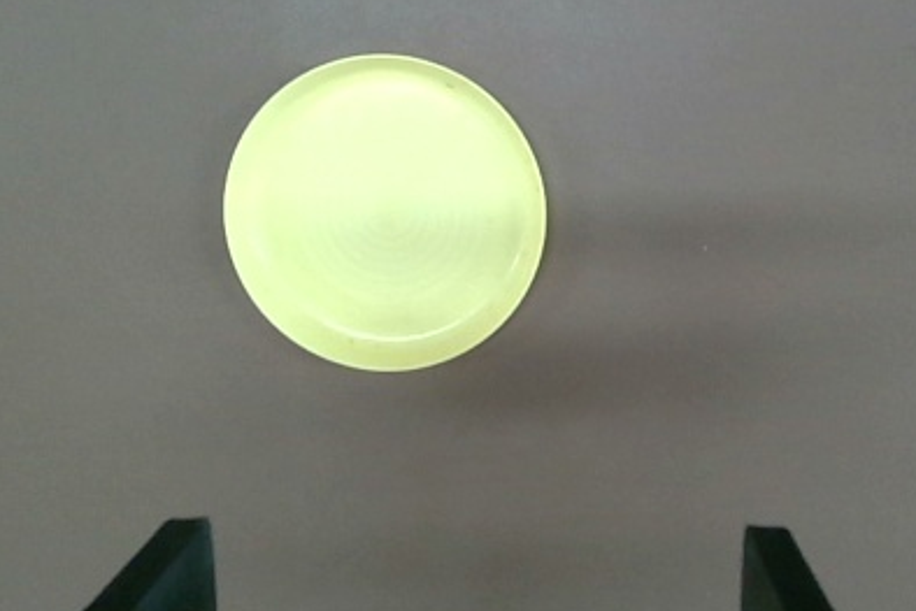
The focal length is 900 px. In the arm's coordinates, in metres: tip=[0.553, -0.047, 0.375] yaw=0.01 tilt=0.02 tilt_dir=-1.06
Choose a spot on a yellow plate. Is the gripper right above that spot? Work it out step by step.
Yellow plate: pixel (382, 189)
Spot straight below the gripper: (514, 234)
Offset right in the picture ≈ -0.078 m
Offset up in the picture ≈ 0.028 m
Picture right, in the arm's axes = (cos(yaw), sin(yaw)) = (cos(0.01), sin(0.01)) = (1.000, 0.010)
Picture up, in the arm's axes = (-sin(yaw), cos(yaw)) = (-0.010, 1.000)
Move = offset right * picture right + offset up * picture up = -0.078 * (1.000, 0.010) + 0.028 * (-0.010, 1.000) = (-0.078, 0.027) m
Goal = tip + move = (0.553, -0.047) + (-0.078, 0.027) = (0.475, -0.020) m
Distance to move = sqrt((-0.078)^2 + 0.027^2) = 0.083 m
Lined up (within 0.02 m)? 0.083 >= 0.02, so no
